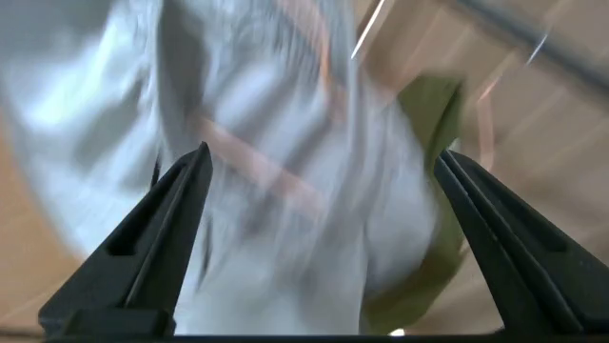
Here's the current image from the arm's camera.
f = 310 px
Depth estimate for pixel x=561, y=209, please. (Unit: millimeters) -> approx. 689 mm
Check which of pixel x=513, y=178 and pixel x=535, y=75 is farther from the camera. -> pixel x=513, y=178
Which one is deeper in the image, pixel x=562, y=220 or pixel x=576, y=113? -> pixel x=562, y=220
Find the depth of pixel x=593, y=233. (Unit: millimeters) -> approx. 683 mm
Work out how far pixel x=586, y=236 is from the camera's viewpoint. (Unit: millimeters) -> approx. 691 mm
